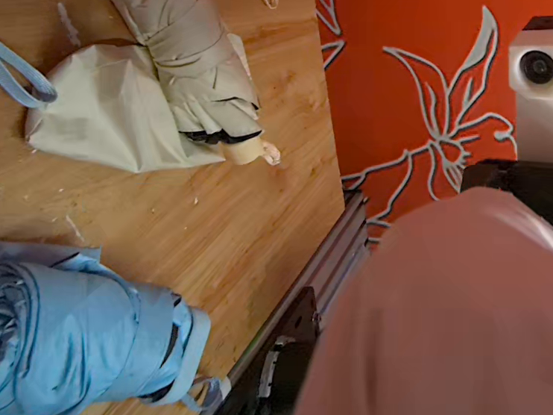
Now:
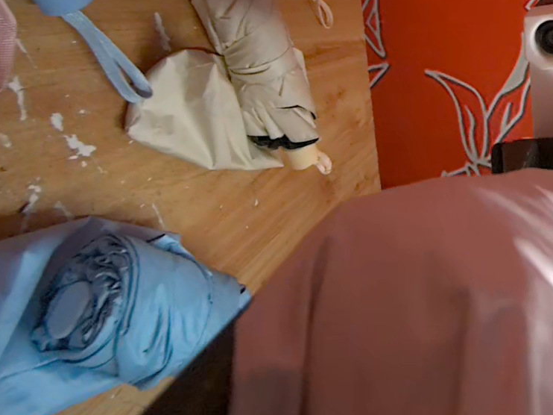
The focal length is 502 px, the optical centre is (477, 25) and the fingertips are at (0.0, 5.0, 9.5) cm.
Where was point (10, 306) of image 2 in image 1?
out of view
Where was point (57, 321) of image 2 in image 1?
out of view
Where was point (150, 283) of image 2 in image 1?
[55, 315]
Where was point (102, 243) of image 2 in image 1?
out of view
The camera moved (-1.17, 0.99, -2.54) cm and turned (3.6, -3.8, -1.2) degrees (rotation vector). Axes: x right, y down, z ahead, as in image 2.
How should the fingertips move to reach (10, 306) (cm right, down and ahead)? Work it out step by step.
Match in image 1: out of view, so can't triangulate
Depth ~ 21.5 cm
Right of the camera ~ -20.1 cm
Down from the camera ~ 11.3 cm
Offset = (right, down, depth) - fingertips = (-20.1, 11.3, 21.5) - (0.0, 5.0, 9.5) = (-20.1, 6.3, 12.0) cm
Between the fingers? no
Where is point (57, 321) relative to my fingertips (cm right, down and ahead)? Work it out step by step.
Match in image 1: out of view, so can't triangulate
Depth ~ 23.8 cm
Right of the camera ~ -20.0 cm
Down from the camera ~ 13.2 cm
Offset = (right, down, depth) - fingertips = (-20.0, 13.2, 23.8) - (0.0, 5.0, 9.5) = (-20.0, 8.2, 14.3) cm
Between the fingers? no
